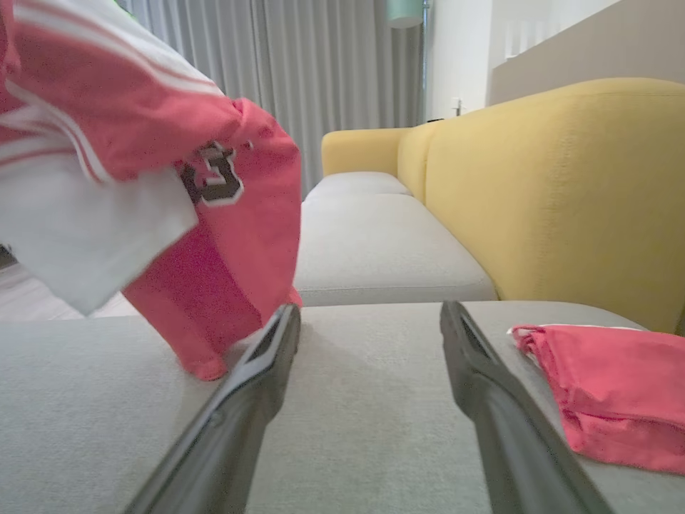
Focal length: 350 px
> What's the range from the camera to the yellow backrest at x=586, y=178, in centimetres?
Roughly 52.3 centimetres from the viewpoint.
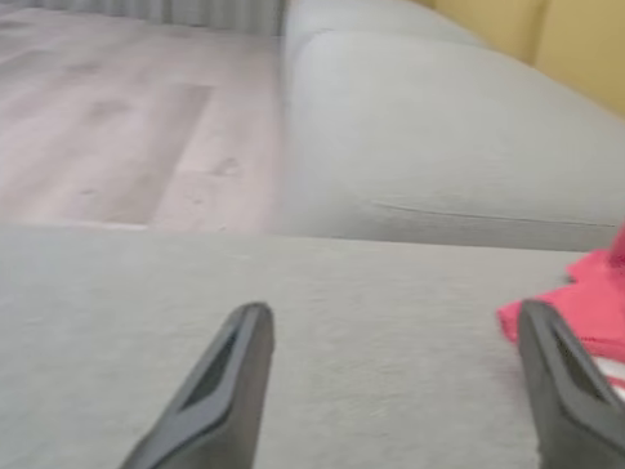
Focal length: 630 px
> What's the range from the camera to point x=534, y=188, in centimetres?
Roughly 64.3 centimetres from the viewpoint.
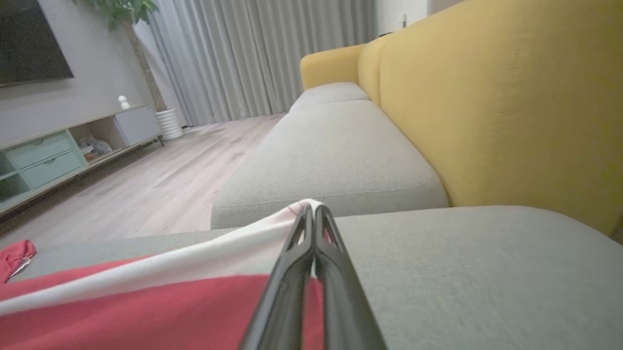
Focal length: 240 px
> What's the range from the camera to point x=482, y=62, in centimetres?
Roughly 39.3 centimetres from the viewpoint.
